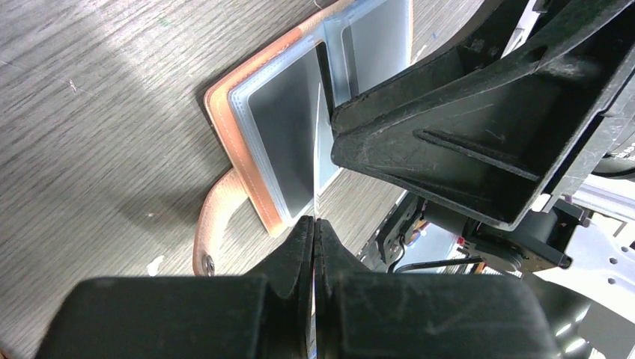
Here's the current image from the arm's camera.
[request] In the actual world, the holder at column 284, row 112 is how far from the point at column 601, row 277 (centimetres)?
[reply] 32.9 cm.
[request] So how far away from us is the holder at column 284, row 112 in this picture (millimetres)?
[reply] 155 mm.
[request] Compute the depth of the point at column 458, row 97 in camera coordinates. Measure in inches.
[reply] 4.7 in.
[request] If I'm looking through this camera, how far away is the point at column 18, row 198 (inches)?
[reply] 3.7 in.
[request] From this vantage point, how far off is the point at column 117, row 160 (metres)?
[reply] 0.111 m.
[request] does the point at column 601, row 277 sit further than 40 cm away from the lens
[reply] No.
